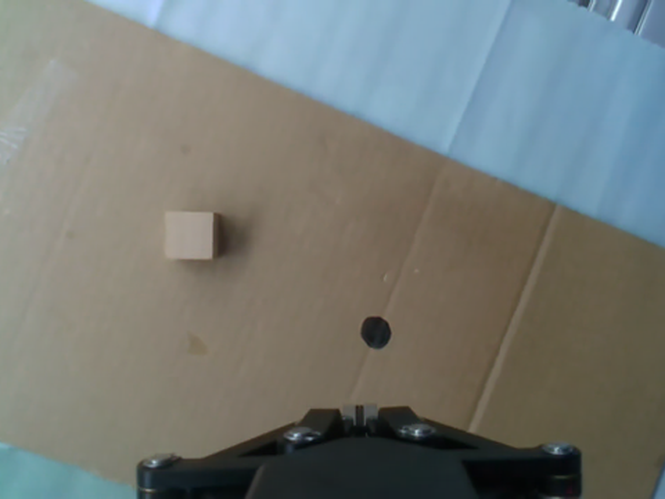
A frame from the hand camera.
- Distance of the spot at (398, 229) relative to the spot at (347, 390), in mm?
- It's about 119 mm.
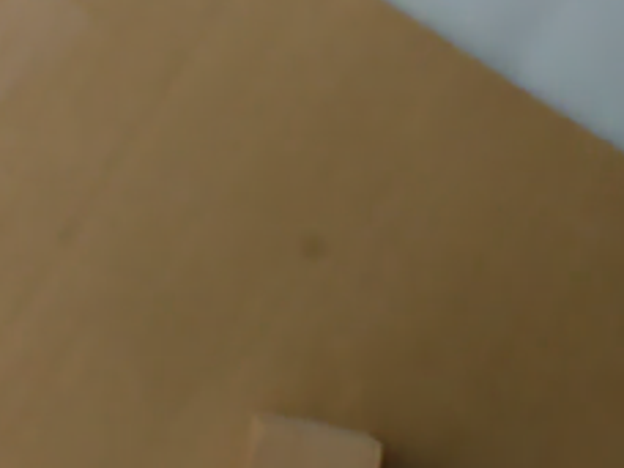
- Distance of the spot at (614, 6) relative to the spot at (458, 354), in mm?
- It's about 103 mm.
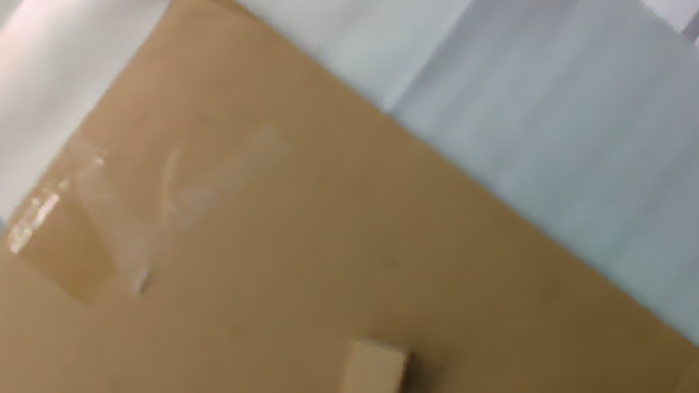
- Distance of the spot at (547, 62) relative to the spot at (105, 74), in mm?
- It's about 248 mm.
